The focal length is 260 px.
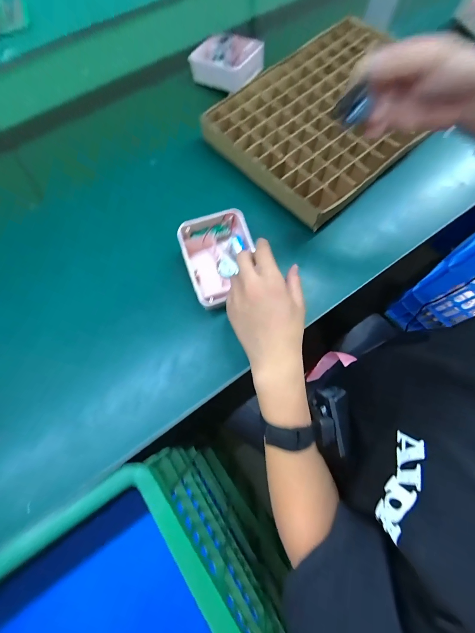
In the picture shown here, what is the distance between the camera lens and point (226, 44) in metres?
0.52

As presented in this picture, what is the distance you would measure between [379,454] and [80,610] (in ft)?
1.98

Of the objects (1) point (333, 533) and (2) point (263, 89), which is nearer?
(1) point (333, 533)

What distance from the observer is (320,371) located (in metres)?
0.60

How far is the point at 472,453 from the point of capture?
171 mm

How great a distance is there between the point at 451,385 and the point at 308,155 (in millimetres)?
406

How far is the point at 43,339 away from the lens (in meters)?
0.46

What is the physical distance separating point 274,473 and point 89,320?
0.42 m

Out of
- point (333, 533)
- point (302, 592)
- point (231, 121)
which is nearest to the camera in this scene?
point (302, 592)

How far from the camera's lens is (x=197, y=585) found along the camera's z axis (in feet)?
0.81

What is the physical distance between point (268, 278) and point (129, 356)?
36.2cm

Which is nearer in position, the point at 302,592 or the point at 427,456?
the point at 427,456

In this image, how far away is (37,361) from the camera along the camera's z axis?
1.456 feet

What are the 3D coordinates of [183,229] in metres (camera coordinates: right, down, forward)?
(-0.079, -0.126, 0.382)

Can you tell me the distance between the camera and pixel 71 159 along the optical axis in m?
0.55

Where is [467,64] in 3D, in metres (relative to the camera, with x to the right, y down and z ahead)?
(0.214, -0.235, 0.245)

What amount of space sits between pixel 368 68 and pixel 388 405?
0.35 m

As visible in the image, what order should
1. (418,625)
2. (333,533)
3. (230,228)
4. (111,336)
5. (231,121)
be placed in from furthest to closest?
1. (111,336)
2. (231,121)
3. (230,228)
4. (333,533)
5. (418,625)

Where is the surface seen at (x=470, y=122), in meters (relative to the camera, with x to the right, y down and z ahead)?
(0.266, -0.220, 0.299)

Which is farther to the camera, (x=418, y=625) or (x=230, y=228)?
(x=230, y=228)

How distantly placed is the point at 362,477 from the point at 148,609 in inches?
21.47

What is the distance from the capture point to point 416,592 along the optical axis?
6.75 inches

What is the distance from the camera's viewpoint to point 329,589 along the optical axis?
0.703 ft
